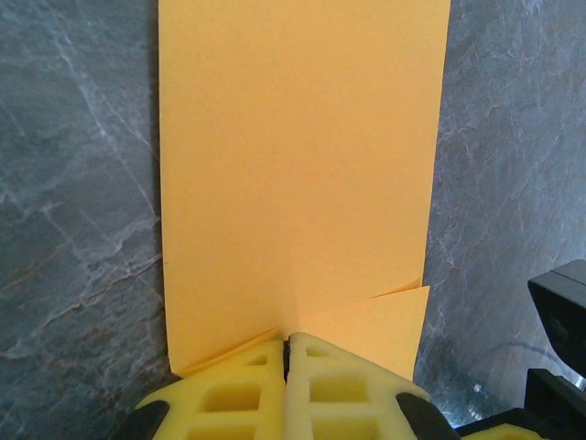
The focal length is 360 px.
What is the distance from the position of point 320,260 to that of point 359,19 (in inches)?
2.63

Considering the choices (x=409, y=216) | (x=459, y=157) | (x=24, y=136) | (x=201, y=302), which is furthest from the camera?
(x=459, y=157)

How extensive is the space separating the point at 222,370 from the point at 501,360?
20.2 cm

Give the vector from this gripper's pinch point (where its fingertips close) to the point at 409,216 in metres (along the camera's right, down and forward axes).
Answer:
(0.042, -0.036, 0.034)

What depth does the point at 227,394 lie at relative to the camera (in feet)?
0.24

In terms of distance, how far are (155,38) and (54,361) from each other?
0.06 meters

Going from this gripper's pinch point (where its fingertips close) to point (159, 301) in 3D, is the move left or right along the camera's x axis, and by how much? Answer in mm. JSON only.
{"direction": "left", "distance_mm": 27}

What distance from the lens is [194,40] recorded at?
7.0 cm

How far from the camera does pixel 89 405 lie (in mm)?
65

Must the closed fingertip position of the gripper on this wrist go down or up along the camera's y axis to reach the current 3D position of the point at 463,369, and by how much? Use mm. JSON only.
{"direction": "down", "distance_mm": 38}

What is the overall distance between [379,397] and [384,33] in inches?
3.82

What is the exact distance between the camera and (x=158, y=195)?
7.1 cm

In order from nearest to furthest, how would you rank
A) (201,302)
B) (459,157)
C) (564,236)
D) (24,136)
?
1. (24,136)
2. (201,302)
3. (459,157)
4. (564,236)

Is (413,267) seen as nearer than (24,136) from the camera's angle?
No

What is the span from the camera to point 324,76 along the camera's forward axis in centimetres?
9.2

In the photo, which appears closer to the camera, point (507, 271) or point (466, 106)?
point (466, 106)

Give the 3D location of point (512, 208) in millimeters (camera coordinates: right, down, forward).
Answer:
(125, -7, 199)

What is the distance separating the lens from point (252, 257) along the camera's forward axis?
0.08 metres

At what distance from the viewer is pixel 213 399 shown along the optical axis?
0.07 meters

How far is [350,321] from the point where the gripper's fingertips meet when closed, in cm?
2.5

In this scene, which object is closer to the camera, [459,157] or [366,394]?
[366,394]

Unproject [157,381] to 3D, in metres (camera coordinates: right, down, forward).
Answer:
(-0.027, 0.033, 0.074)

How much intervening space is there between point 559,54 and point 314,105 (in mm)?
235

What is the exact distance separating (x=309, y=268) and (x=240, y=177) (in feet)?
0.10

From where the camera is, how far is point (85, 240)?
0.06 metres

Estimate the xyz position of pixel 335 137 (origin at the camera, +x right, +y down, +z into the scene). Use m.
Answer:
(0.013, -0.022, 0.096)

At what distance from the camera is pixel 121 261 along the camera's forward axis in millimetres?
67
